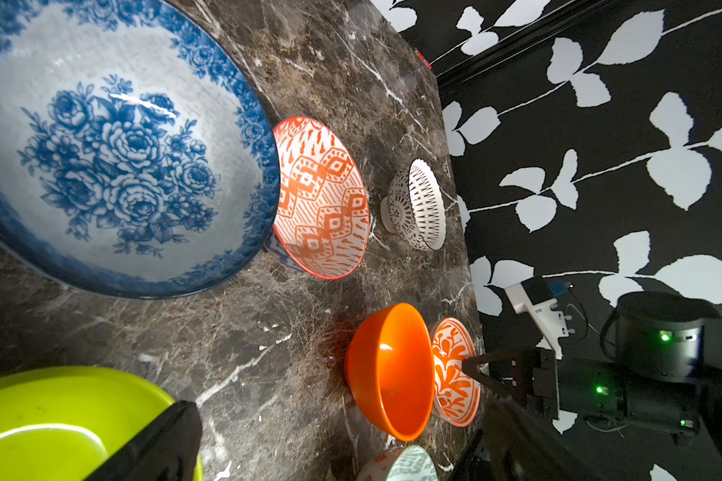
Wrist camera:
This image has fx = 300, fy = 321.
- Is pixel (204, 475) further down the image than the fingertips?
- yes
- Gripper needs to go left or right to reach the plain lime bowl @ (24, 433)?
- left
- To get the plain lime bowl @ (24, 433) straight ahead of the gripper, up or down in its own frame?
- down
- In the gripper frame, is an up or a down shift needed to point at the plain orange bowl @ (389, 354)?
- down
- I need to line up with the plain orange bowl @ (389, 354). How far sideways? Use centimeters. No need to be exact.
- right: 5 cm
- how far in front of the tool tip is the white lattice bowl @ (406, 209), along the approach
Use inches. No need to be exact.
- 10 in
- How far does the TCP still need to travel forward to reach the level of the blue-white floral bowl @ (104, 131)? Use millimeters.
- 89 mm
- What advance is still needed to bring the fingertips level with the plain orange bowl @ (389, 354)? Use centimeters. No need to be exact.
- 18 cm
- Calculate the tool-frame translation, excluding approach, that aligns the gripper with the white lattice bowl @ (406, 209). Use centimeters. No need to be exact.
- right: 7 cm / down: 3 cm
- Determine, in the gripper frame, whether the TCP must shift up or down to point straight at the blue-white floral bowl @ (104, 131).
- up
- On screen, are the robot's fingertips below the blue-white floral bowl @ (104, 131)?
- yes
